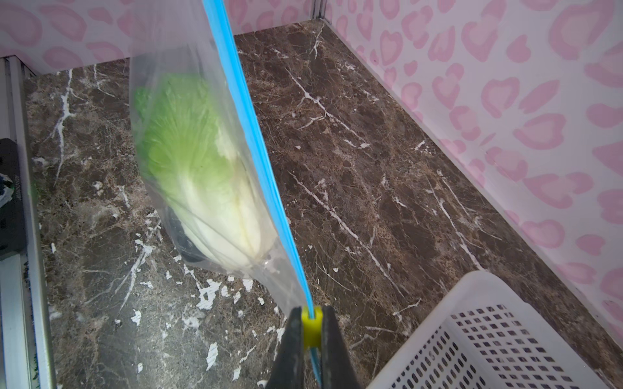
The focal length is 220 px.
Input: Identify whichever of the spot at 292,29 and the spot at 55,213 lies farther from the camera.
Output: The spot at 292,29.
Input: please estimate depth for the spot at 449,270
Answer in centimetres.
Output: 37.2 centimeters.
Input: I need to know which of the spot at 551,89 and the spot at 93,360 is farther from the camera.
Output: The spot at 551,89.
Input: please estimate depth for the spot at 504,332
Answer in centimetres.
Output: 27.4 centimeters.
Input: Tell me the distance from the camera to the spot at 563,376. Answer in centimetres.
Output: 24.5 centimeters.
